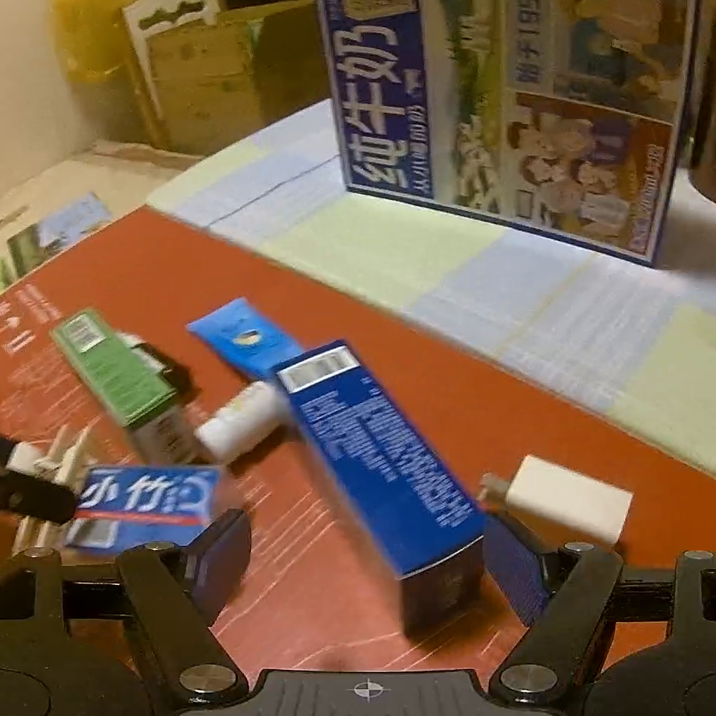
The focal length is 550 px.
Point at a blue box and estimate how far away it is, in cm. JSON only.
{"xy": [383, 479], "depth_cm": 20.1}
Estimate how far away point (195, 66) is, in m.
1.122
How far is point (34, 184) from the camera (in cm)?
137.5
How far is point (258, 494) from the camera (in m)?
0.273
